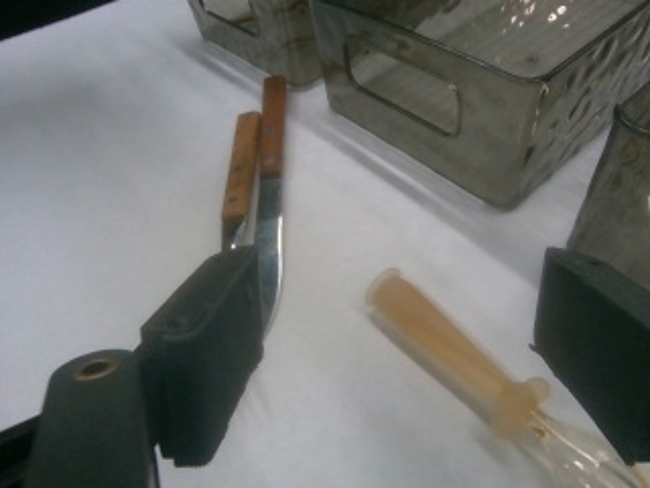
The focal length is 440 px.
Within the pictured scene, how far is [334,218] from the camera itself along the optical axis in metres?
0.242

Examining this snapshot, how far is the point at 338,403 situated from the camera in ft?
0.586

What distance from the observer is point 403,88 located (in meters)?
0.291

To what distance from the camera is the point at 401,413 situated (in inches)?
6.75

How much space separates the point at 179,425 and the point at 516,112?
17.0 centimetres

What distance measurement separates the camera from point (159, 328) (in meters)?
0.070

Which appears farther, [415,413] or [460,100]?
[460,100]

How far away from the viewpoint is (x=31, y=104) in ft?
1.213

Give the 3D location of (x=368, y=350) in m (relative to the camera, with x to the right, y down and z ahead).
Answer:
(0.019, 0.046, 0.190)

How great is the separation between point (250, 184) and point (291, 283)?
0.070 metres

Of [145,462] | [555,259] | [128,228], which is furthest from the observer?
[128,228]

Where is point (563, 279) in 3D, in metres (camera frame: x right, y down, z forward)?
(0.048, 0.007, 0.085)

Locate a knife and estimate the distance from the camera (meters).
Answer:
(267, 216), 0.245 meters

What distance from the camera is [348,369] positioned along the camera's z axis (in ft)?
0.614

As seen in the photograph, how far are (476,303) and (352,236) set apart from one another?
0.236ft

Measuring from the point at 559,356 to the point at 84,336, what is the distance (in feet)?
0.697

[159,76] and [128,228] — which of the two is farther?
[159,76]

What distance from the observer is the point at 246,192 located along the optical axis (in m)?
0.249
